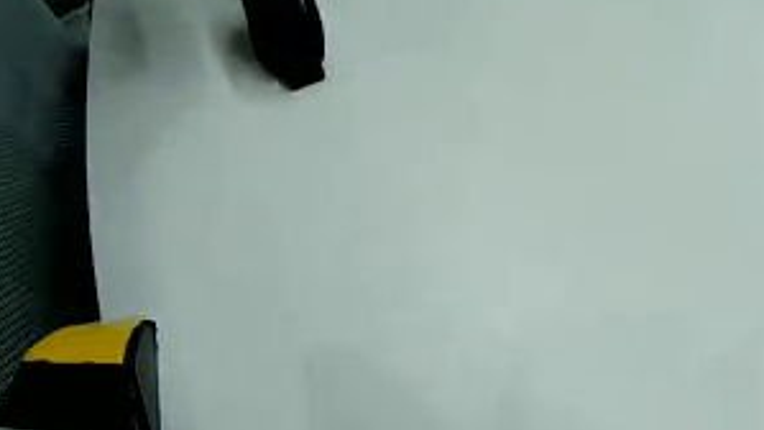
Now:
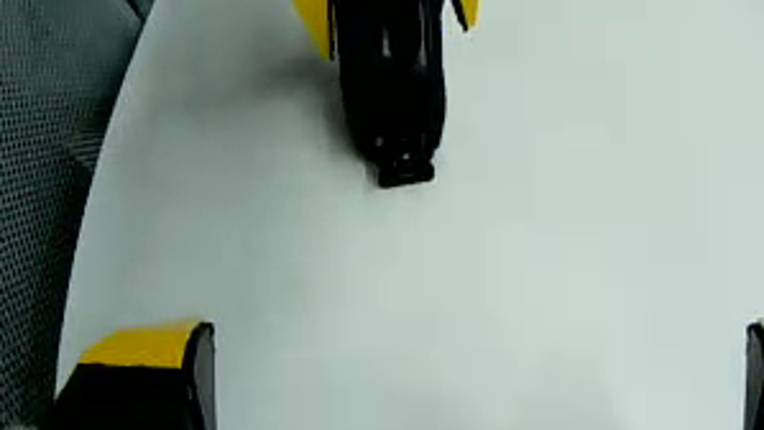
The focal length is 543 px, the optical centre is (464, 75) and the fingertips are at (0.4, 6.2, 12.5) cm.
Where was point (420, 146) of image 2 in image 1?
[313, 62]
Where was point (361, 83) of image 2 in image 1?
[263, 21]
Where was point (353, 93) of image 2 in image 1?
[263, 30]
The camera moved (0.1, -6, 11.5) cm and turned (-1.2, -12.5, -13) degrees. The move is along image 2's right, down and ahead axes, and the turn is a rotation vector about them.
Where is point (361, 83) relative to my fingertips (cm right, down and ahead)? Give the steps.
Match in image 1: (263, 21)
Lens distortion: small
Without the rotation = (263, 21) rotated by (1.2, 12.5, 13) degrees = (406, -16)
Shift in y = -16 - 83 = -99 px
Pixels from centre = -16 - 75 = -91 px
Depth = (focal length × move down - pixels from centre × move ahead) / shift = (543 × (-6) - (-91) × 11.5) / (-99) = (-3258 - (-1046.5)) / (-99) = -2211.5 / (-99) = 22.3 cm
Right of the camera = (x - centre x) × depth / focal length = (361 - 464) × 22.3 / 543 = -4.2 cm
Down from the camera = (y - centre y) × depth / focal length = (83 - 75) × 22.3 / 543 = 0.3 cm
From the fingertips = (right, down, depth) - fingertips = (-4.2, 0.3, 22.3) - (0.4, 6.2, 12.5) = (-4.6, -5.9, 9.8) cm
Between the fingers? no
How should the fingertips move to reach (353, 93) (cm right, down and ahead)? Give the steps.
Match in image 1: (263, 30)
Lens distortion: small
Without the rotation = (263, 30) rotated by (1.2, 12.5, 13) degrees = (404, -8)
Shift in y = -8 - 93 = -101 px
Pixels from centre = -8 - 75 = -83 px
Depth = (focal length × move down - pixels from centre × move ahead) / shift = (543 × (-6) - (-83) × 11.5) / (-101) = (-3258 - (-954.5)) / (-101) = -2303.5 / (-101) = 22.8 cm
Right of the camera = (x - centre x) × depth / focal length = (353 - 464) × 22.8 / 543 = -4.7 cm
Down from the camera = (y - centre y) × depth / focal length = (93 - 75) × 22.8 / 543 = 0.8 cm
From the fingertips = (right, down, depth) - fingertips = (-4.7, 0.8, 22.8) - (0.4, 6.2, 12.5) = (-5.1, -5.4, 10.3) cm
Between the fingers? no
